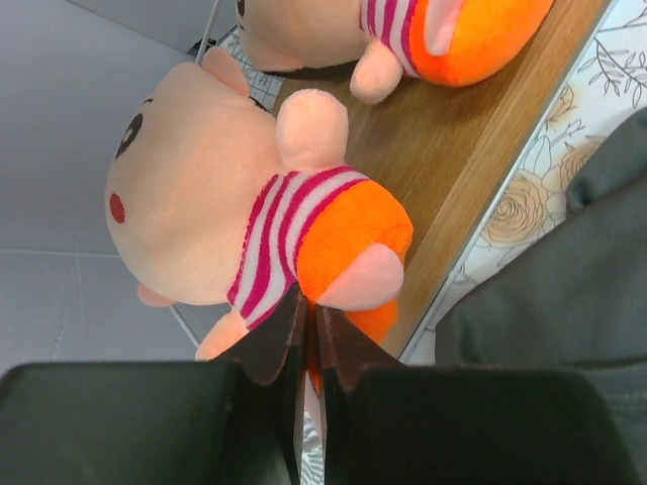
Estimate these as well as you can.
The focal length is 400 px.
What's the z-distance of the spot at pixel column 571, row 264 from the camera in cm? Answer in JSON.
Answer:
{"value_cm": 16.8}
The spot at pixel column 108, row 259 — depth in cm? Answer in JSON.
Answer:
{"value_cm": 32.2}
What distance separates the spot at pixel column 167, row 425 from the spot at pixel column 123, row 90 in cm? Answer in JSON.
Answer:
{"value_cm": 41.7}
